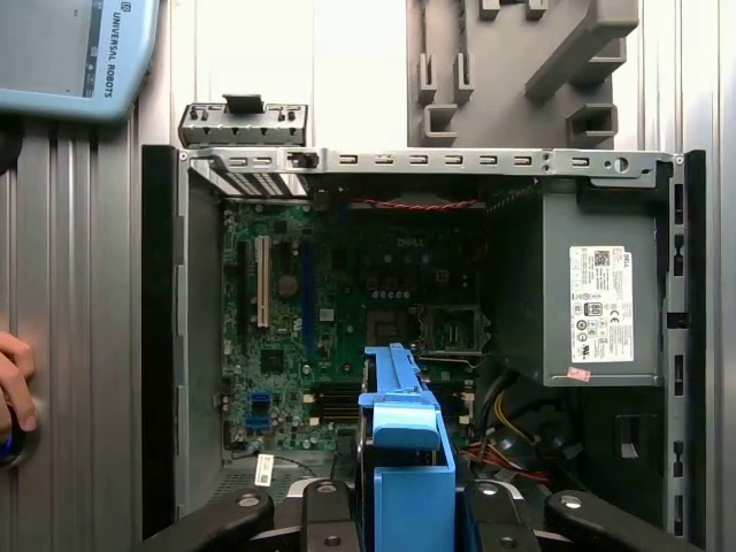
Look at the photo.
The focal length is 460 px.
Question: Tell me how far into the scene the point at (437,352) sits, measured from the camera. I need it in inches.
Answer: around 17.0 inches

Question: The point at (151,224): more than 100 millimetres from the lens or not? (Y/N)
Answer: Y

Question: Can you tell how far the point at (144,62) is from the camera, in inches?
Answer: around 16.6 inches

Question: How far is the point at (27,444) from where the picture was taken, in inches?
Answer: around 17.5 inches

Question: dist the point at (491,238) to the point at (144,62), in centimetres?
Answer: around 36.3 centimetres

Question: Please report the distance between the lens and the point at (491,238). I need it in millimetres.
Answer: around 416 millimetres

